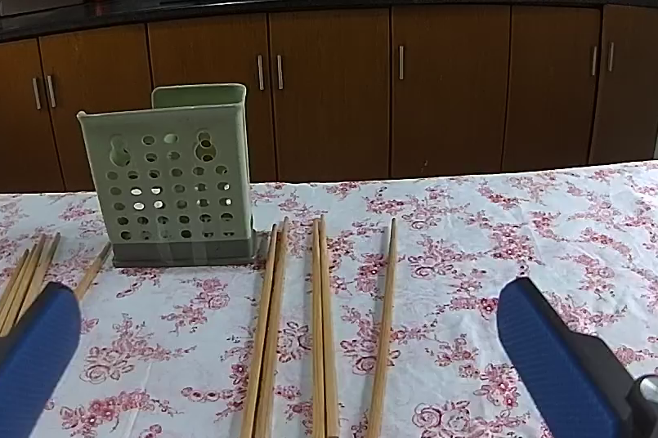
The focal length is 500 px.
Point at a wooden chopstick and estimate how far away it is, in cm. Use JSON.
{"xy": [263, 306], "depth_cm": 35.5}
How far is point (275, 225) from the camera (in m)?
0.46
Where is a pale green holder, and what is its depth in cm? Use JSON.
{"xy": [168, 165], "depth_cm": 38.2}
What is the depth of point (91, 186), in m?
1.64
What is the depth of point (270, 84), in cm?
154.3
